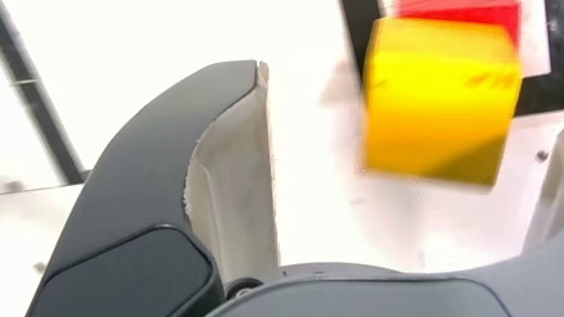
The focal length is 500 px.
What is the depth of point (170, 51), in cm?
24.8
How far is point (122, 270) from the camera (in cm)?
6.9
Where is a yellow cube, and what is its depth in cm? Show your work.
Pixel: (442, 98)
Edge pixels: (367, 89), (515, 108)
Size in the image = √((515 - 367)² + (108 - 89)²) = 149 px
True size ≈ 4.0 cm
Distance from the camera = focal length · true size / size in the image = 500 · 4.0 / 149 = 13.4 cm
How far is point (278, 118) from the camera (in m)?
0.25
